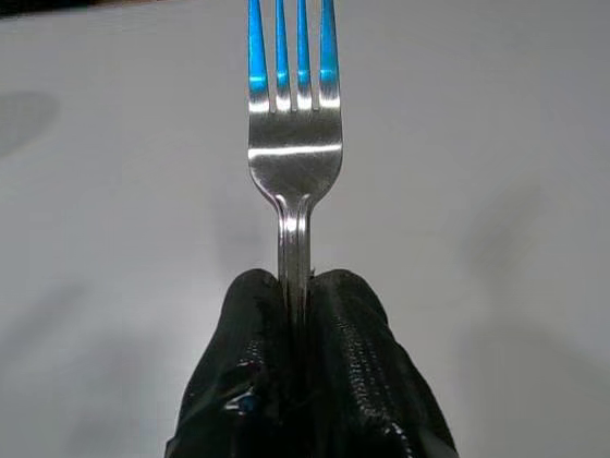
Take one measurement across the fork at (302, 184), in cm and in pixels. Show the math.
True size ≈ 1.9 cm
Opposite edges: (255, 184), (332, 184)
Size in pixels = 332 - 255 = 77 px
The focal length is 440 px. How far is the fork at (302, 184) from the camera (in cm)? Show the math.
Depth = focal length · true size / size in pixels = 440 · 1.9 / 77 = 10.9 cm
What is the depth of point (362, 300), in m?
0.08
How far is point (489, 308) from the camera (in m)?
0.18
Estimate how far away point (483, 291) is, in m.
0.19
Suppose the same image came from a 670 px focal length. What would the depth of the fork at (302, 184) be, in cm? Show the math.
Depth = focal length · true size / size in pixels = 670 · 1.9 / 77 = 16.5 cm
